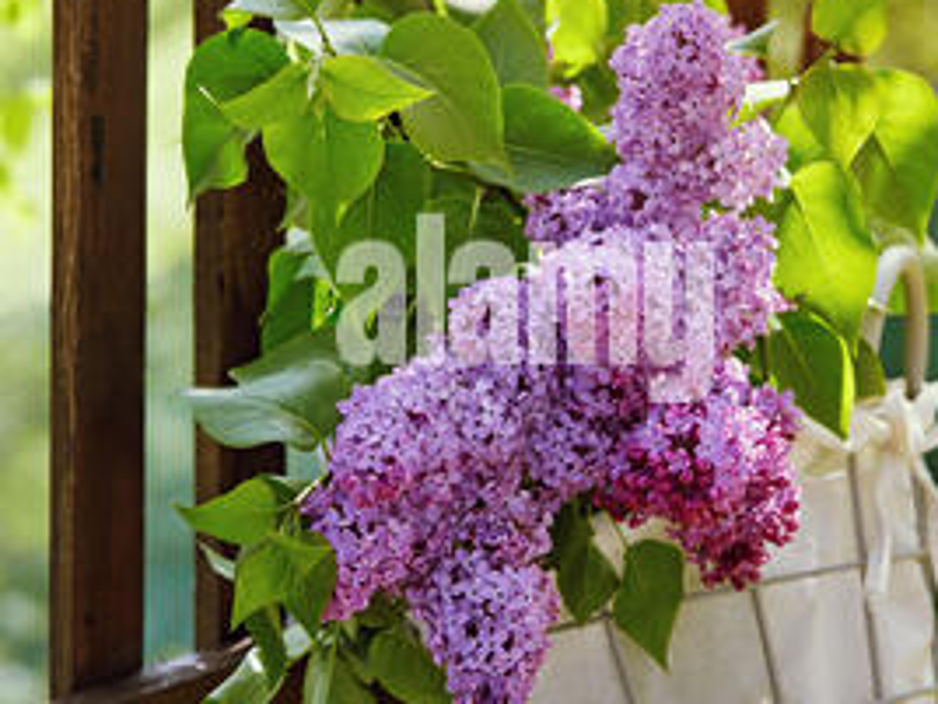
Does the lilac bouquet sit beyond the 0.56 meters mark from the camera? Return a boolean.
=> True
Taking depth into account, what's the distance between the pink lilac flower cluster at pixel (575, 411) and the lilac bouquet at pixel (551, 316) (m)? Leave out the unit.
=> 0.04
Distance of the pink lilac flower cluster at pixel (575, 411) from the lens (m)? Leave out the unit.
=> 1.21
Where along the depth axis is pixel (848, 695), counting from the camera (m)? Leave out the unit.
=> 1.41
Depth of pixel (554, 155) from the viewer (m)? Leave out the unit.
=> 1.29
